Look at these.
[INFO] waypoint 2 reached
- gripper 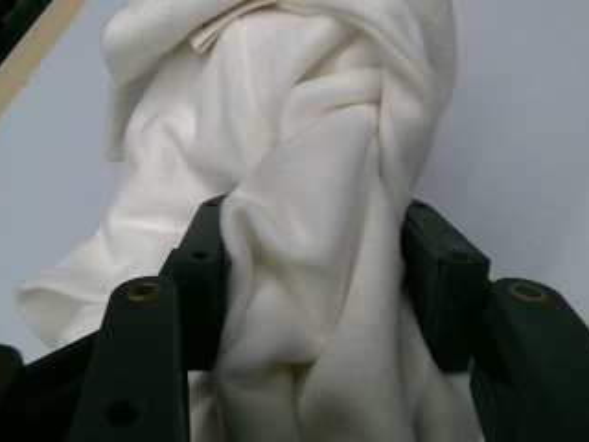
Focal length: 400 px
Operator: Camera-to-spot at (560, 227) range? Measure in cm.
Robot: 15
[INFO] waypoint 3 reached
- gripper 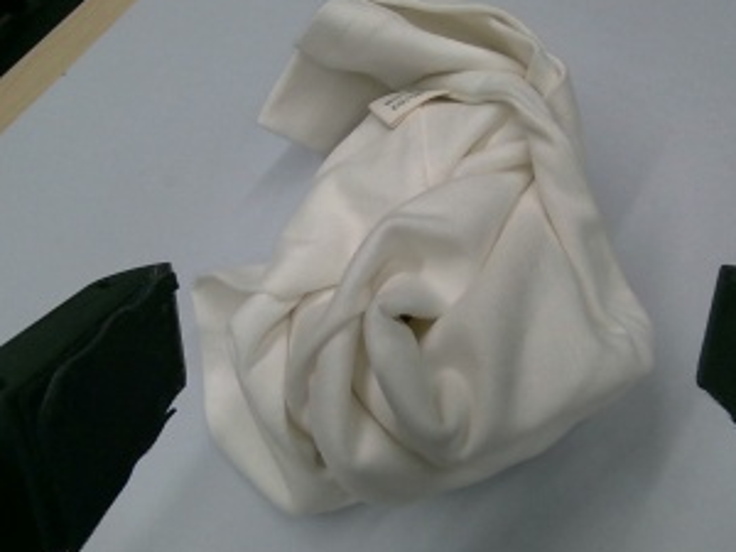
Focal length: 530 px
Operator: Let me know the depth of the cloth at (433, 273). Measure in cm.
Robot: 13
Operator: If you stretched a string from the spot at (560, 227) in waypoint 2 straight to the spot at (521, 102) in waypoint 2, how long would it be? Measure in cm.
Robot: 6
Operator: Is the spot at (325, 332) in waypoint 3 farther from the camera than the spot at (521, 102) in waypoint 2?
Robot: no
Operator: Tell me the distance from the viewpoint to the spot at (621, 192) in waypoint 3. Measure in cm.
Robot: 19
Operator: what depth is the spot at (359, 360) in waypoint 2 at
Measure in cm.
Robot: 7
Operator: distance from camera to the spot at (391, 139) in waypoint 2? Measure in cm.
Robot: 8
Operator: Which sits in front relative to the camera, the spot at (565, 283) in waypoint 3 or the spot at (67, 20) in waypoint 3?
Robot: spot at (565, 283) in waypoint 3
